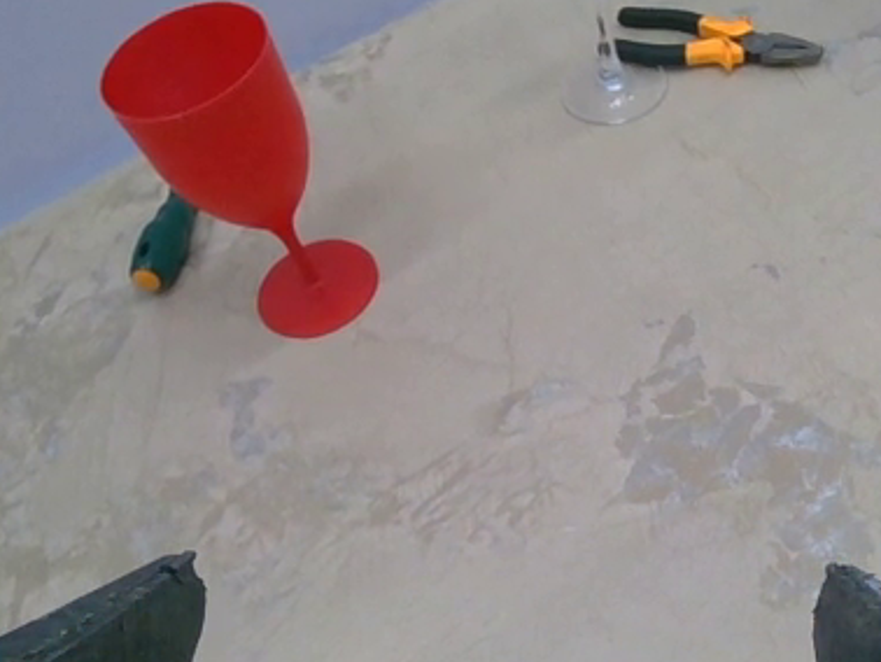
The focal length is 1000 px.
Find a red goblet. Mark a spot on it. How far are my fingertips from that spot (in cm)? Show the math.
Where the fingertips would meet: pixel (509, 581), depth ≈ 14.8 cm
Red goblet: pixel (194, 141), depth ≈ 45.0 cm
Ahead = object depth - fingertip depth = 45.0 - 14.8 = 30.2 cm
Right of the fingertips ≈ -15.9 cm
Down from the fingertips ≈ -14.9 cm
Straight-line distance = √(ahead² + right² + down²) = √(30.2² + (-15.9)² + (-14.9)²) = 37.2 cm
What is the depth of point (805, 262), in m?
0.55
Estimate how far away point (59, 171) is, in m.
0.68
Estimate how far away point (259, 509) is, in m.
0.51
